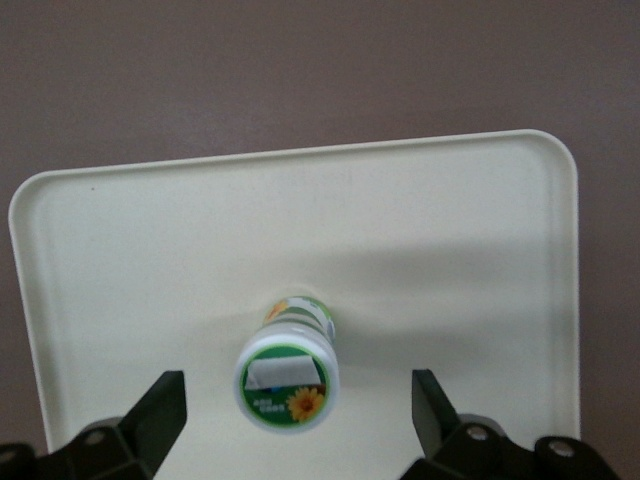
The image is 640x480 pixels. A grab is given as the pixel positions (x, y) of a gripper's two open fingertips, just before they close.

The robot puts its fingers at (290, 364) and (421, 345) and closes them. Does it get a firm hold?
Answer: No

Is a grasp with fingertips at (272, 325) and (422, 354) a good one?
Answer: No

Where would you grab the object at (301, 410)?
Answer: [[228, 344], [357, 376]]

